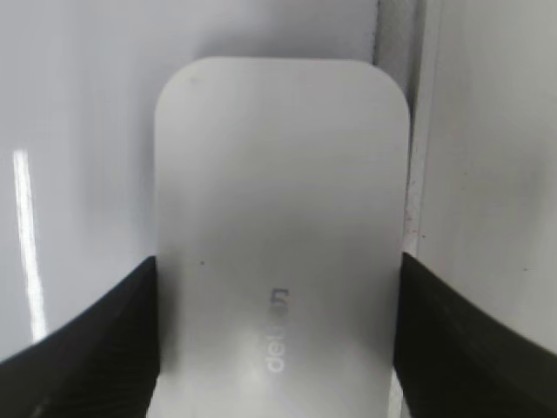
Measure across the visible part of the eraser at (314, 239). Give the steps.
Real size ≈ 5.9 cm
Edge pixels: (157, 237), (400, 241)
Size in the image = √((400 − 157)² + (241 − 237)²) = 243 px
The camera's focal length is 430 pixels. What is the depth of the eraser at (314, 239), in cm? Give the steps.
Distance = focal length × real size / size in the image = 430 × 5.9 / 243 = 10.4 cm
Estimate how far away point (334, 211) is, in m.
0.102
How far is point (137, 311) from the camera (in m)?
0.092
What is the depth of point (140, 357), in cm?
9.4
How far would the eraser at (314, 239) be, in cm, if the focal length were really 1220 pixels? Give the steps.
Distance = focal length × real size / size in the image = 1220 × 5.9 / 243 = 29.6 cm
